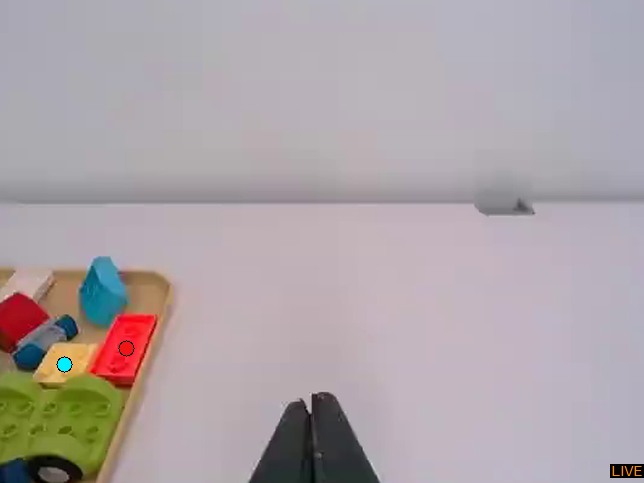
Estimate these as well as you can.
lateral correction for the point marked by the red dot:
left
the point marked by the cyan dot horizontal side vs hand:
left
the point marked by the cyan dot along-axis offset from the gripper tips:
7.2 in
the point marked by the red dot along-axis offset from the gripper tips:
8.1 in
